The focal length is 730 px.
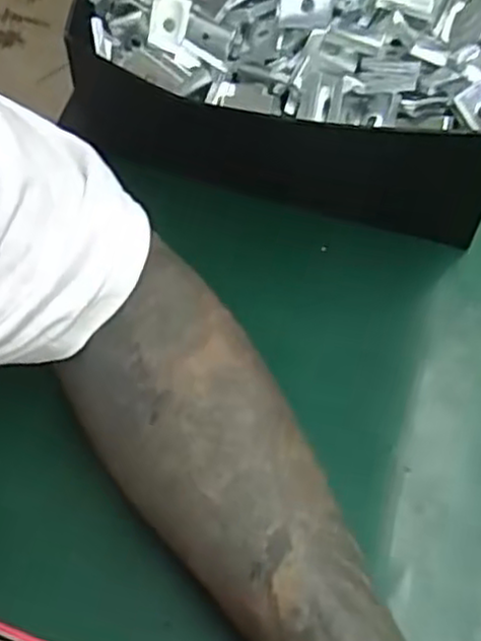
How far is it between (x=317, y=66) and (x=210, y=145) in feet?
0.213

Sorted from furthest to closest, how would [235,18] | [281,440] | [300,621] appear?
[235,18], [281,440], [300,621]

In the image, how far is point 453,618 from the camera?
316 millimetres

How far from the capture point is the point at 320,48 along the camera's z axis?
1.238 ft

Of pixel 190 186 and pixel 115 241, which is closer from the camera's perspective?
pixel 115 241

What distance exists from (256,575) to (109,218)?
15.4 centimetres

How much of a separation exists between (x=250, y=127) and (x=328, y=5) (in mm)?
76

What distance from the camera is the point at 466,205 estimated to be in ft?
1.274

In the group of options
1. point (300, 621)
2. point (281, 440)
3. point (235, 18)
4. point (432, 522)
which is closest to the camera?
point (300, 621)

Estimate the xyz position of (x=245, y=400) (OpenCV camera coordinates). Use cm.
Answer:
(0.1, 3.3, 29.8)

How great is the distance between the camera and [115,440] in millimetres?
312

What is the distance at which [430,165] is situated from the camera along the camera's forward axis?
365 millimetres

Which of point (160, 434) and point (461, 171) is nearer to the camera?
point (160, 434)

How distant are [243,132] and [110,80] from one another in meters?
0.075

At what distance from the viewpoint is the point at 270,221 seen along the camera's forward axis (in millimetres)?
425

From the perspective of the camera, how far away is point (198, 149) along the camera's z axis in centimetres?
40.2

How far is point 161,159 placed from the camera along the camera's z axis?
42.3 centimetres

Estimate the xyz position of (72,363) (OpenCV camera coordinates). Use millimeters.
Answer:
(-75, 19, 317)

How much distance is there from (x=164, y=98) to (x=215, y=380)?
157 millimetres

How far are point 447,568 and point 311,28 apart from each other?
0.884 ft

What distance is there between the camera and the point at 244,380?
0.301m

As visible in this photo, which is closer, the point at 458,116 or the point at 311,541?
the point at 311,541

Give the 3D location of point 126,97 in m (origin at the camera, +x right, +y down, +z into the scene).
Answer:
(-0.061, -0.115, 0.387)
